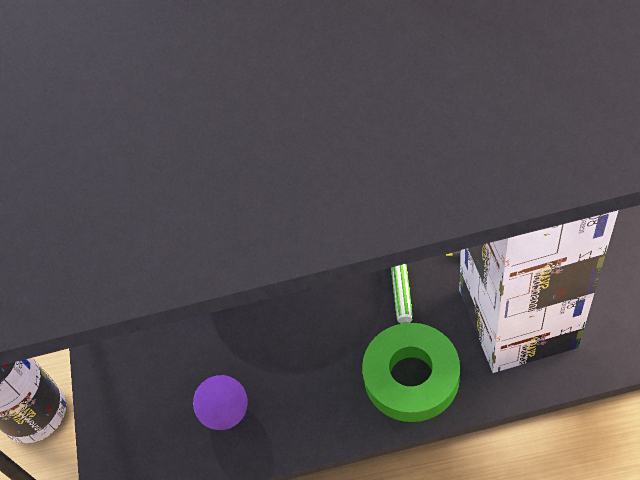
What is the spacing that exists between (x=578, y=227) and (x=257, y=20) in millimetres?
223

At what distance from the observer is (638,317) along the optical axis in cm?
68.5

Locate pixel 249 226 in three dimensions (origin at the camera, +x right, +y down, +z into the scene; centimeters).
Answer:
(-3.5, -0.7, 45.2)

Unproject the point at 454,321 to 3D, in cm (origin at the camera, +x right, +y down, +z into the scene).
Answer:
(10.4, 6.3, 70.1)

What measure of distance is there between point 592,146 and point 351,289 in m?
0.31

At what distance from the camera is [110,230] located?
46.0 cm

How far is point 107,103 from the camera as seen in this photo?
50.7cm

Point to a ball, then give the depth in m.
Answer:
[220,402], 0.646 m

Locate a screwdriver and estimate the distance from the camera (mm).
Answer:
(401, 294), 706 mm

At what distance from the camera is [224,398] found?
25.48 inches

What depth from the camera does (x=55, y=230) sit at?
46.4cm

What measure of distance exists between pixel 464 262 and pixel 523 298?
0.08m

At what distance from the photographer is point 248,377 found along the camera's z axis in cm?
69.6

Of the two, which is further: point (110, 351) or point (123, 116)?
point (110, 351)

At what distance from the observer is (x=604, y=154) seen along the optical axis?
450 millimetres

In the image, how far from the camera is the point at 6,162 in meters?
0.49

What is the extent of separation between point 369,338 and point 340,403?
2.26 inches

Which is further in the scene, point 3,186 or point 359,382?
point 359,382
